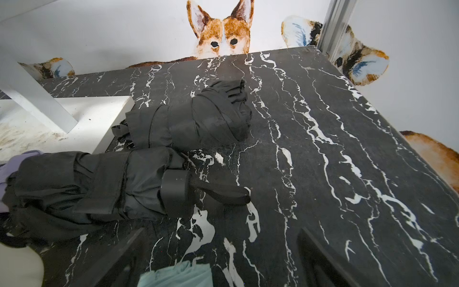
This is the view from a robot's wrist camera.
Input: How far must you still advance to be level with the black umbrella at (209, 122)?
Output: 11.4 cm
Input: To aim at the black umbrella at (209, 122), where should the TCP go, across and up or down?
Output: 1.7 cm left; 2.8 cm up
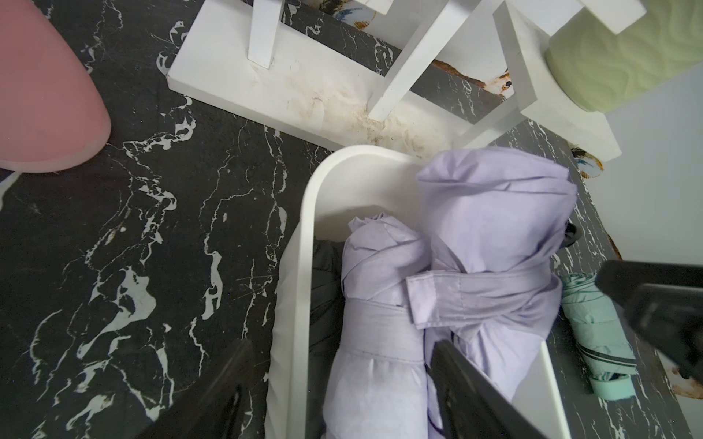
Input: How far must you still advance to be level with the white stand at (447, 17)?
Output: 21.1 cm
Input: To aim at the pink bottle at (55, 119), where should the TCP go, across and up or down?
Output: 18.7 cm left; 6.8 cm up
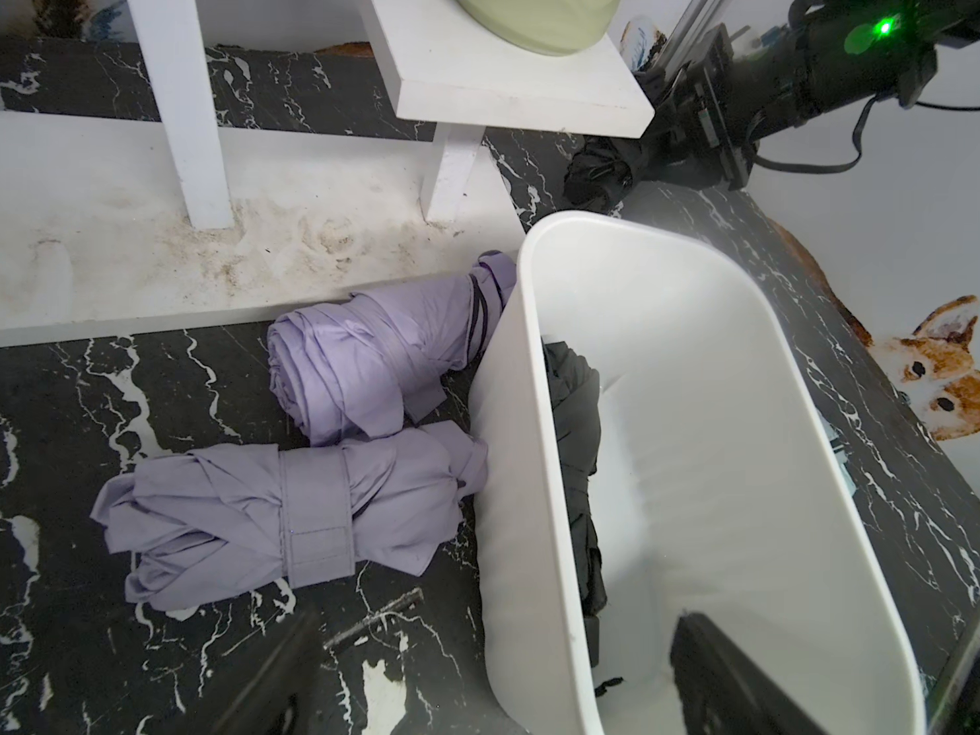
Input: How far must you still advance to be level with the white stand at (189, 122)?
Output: 19.7 cm
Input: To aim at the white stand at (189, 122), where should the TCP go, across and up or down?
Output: 15.8 cm left; 9.9 cm up
